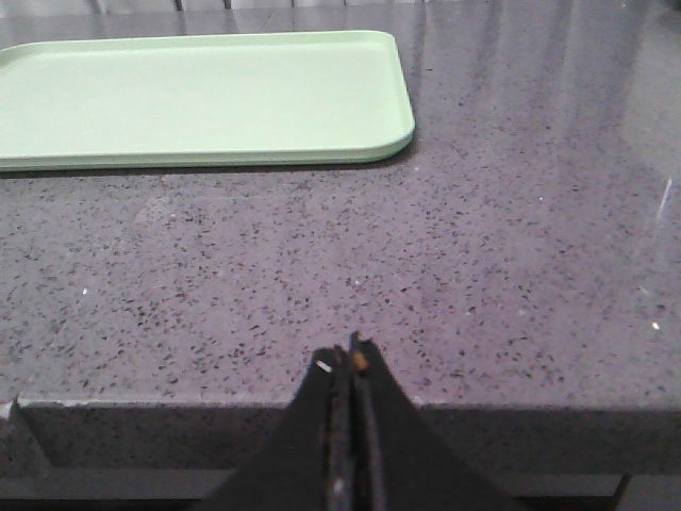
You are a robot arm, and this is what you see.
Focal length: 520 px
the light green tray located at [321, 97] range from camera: 0.397 meters
